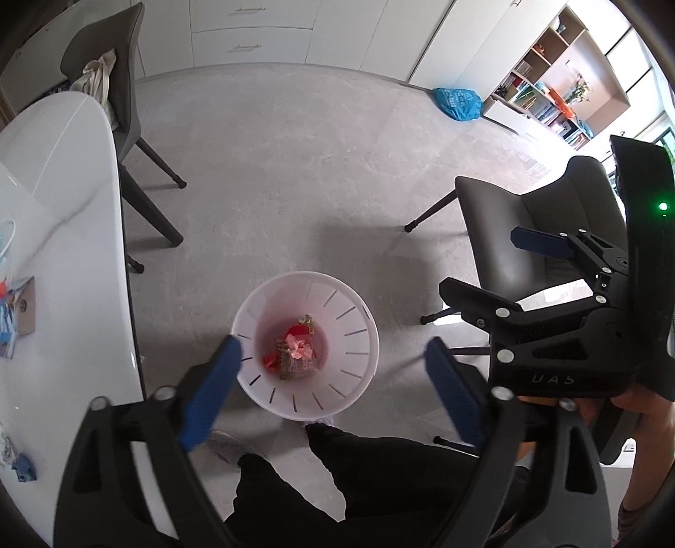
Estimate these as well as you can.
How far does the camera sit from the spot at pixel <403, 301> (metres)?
approx. 1.047 metres
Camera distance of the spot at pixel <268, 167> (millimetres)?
approx. 1089 millimetres
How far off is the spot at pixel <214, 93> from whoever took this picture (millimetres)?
approx. 1166 millimetres
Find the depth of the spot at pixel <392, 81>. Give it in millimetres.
approx. 1565 millimetres
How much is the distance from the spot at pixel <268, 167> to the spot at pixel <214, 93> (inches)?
approx. 29.1 inches
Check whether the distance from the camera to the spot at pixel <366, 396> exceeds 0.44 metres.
yes
